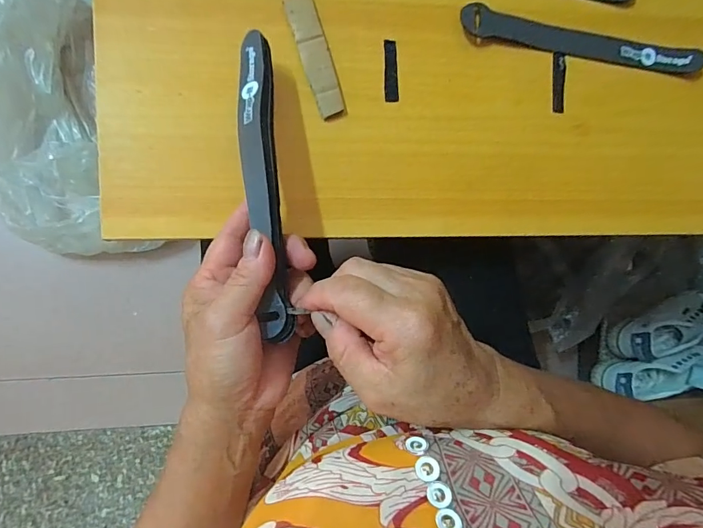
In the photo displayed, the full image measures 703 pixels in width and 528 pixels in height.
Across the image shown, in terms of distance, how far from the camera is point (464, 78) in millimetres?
330

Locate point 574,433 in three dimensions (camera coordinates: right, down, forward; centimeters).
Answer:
(13.1, 10.2, 25.0)

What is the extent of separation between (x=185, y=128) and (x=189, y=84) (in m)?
0.03

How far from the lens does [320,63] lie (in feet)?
1.01

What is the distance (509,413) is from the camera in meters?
0.23

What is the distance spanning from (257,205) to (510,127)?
0.21 m

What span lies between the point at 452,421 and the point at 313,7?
0.959 feet

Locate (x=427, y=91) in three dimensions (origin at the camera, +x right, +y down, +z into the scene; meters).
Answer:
(0.055, -0.127, 0.325)

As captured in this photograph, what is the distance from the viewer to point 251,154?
0.834 feet

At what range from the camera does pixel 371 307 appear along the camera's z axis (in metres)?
0.20

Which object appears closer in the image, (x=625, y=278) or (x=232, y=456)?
(x=232, y=456)

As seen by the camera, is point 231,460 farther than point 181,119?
No

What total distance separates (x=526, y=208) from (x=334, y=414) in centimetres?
21.7

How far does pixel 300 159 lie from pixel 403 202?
0.08m

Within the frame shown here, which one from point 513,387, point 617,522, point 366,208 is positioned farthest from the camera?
point 366,208

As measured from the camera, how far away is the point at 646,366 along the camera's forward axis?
833 mm

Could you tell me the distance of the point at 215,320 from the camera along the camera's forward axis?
0.694 feet

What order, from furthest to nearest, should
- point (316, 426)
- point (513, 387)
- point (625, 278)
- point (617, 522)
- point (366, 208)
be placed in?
point (625, 278), point (366, 208), point (316, 426), point (513, 387), point (617, 522)

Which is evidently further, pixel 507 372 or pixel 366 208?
pixel 366 208

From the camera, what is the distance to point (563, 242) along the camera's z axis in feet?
2.55

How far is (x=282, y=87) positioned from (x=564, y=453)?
290mm

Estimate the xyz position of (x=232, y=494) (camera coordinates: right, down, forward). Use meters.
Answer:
(-0.076, 0.147, 0.246)

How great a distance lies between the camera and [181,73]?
29.7cm
